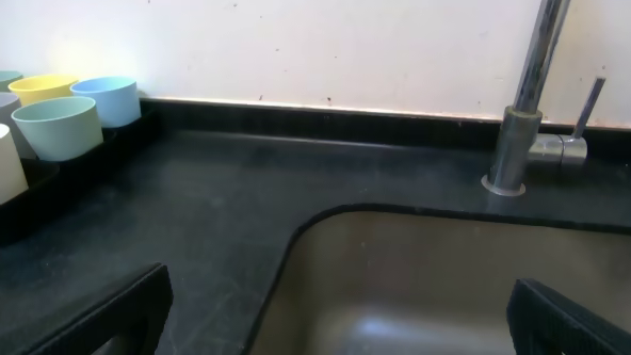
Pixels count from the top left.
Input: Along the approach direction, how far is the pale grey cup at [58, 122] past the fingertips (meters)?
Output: 0.26 m
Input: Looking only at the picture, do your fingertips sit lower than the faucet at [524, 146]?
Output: yes
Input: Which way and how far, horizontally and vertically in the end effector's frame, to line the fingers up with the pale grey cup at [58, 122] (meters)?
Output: left by 0.30 m / down by 0.05 m
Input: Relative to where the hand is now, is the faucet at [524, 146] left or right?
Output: right
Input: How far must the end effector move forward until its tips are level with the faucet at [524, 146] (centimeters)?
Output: 26 cm
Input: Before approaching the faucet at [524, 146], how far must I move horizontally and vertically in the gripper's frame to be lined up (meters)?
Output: right by 0.19 m / down by 0.08 m
